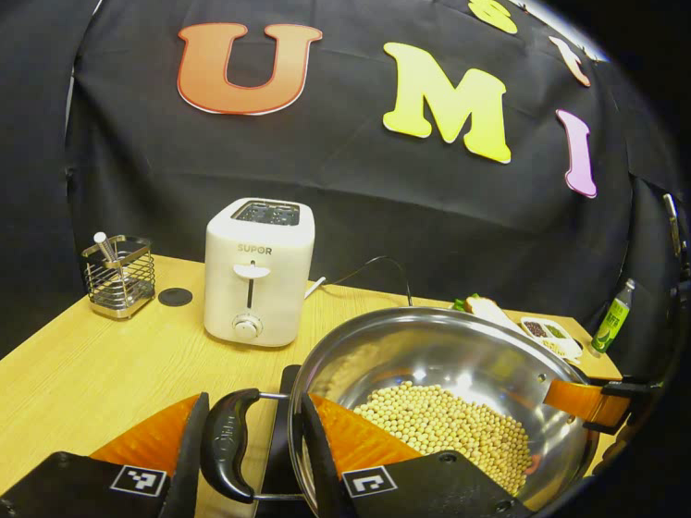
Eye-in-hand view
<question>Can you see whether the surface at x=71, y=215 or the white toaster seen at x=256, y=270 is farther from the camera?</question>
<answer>The surface at x=71, y=215.</answer>
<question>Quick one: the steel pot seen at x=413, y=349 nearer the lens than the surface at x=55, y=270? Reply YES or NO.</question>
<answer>YES.</answer>
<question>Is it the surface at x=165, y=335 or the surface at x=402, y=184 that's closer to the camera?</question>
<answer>The surface at x=165, y=335.</answer>
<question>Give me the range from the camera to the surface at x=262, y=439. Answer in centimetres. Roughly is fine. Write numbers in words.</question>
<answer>Twenty centimetres.</answer>
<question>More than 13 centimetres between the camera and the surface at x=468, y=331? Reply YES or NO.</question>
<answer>YES.</answer>
